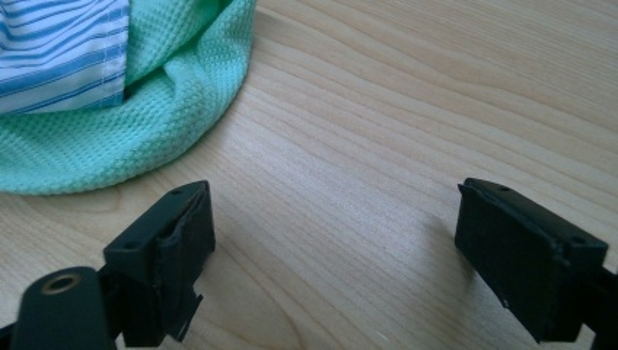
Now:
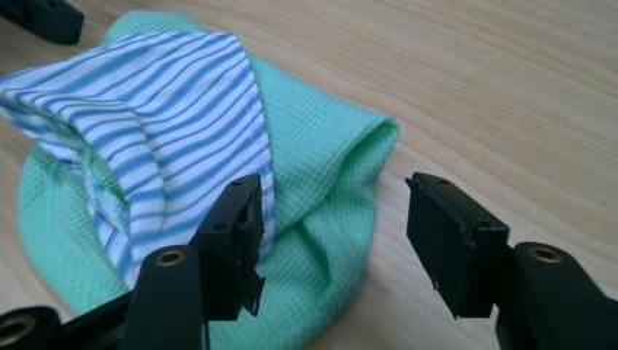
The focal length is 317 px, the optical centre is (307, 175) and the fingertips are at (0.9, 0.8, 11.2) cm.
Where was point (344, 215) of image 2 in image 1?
[213, 67]
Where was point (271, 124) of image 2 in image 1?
out of view
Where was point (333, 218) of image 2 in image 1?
[199, 67]
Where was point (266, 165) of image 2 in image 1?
[121, 10]
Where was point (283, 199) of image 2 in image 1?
[140, 44]
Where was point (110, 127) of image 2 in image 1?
out of view
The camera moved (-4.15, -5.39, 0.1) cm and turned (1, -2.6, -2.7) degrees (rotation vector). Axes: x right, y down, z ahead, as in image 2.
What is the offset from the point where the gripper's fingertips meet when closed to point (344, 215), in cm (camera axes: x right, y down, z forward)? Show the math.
Same point in image 1: (213, 67)
Lens distortion: small
With the camera's turn undone = (213, 67) rotated by (-1, 2.6, 2.7) degrees = (234, 70)
Shift in y = 70 - 215 = -145 px
Pixels from centre = 70 - 175 = -105 px
Depth = (focal length * move down - pixels from centre * move ahead) / shift = (317 * (-5.39) - (-105) * 0.1) / (-145) = (-1708.63 - (-10.5)) / (-145) = -1698.13 / (-145) = 11.7 cm
Right of the camera = (x - centre x) * depth / focal length = (344 - 307) * 11.7 / 317 = 1.4 cm
Down from the camera = (y - centre y) * depth / focal length = (215 - 175) * 11.7 / 317 = 1.5 cm
From the fingertips = (right, down, depth) - fingertips = (1.4, 1.5, 11.7) - (0.9, 0.8, 11.2) = (0.5, 0.7, 0.5) cm
Between the fingers? yes
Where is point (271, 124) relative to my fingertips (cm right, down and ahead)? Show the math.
Same point in image 1: out of view, so can't triangulate
Depth by eye ≈ 12.4 cm
Right of the camera = (x - centre x) * depth / focal length = (271 - 307) * 12.4 / 317 = -1.4 cm
Down from the camera = (y - centre y) * depth / focal length = (124 - 175) * 12.4 / 317 = -2.0 cm
From the fingertips = (right, down, depth) - fingertips = (-1.4, -2.0, 12.4) - (0.9, 0.8, 11.2) = (-2.3, -2.8, 1.2) cm
Between the fingers? no
